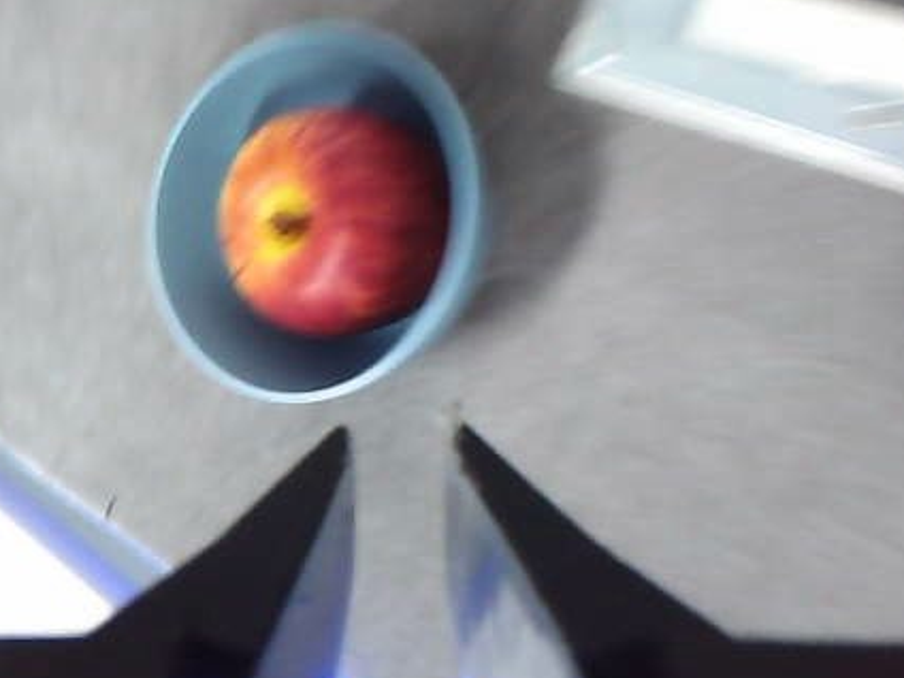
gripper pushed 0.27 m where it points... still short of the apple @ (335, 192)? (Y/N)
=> N.
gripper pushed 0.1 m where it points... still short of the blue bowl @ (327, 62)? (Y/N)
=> Y.
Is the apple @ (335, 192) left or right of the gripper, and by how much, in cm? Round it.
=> left 2
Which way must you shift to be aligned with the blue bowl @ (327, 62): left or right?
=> left
